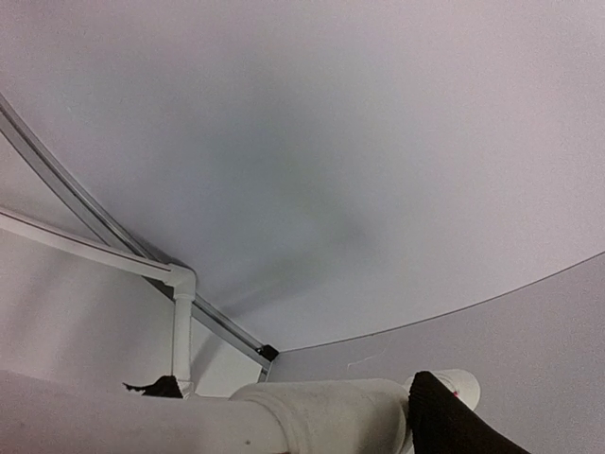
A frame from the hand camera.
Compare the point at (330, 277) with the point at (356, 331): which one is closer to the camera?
That would be the point at (330, 277).
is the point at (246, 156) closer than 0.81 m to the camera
Yes
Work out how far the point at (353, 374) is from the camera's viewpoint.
Its depth is about 0.455 m.
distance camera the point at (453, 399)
I'd estimate 0.072 m.
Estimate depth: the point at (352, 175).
It's 0.324 m away.
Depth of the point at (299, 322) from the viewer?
Somewhere near 0.513 m.
